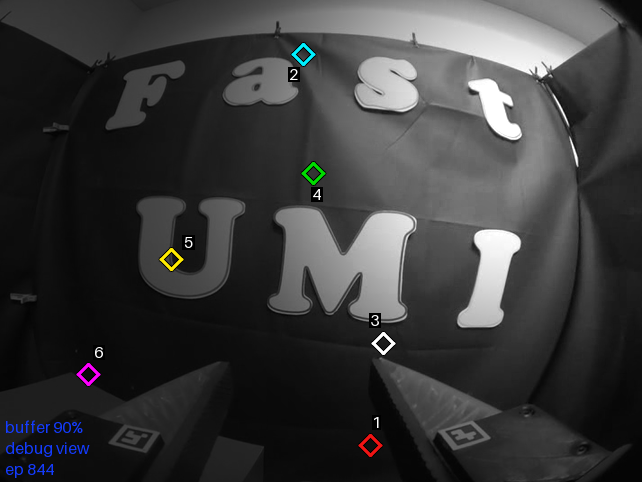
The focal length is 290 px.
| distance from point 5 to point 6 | 19 inches |
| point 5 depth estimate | 22 inches |
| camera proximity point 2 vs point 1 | point 1 |
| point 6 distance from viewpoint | 21 inches |
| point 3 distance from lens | 20 inches |
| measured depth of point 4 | 21 inches |
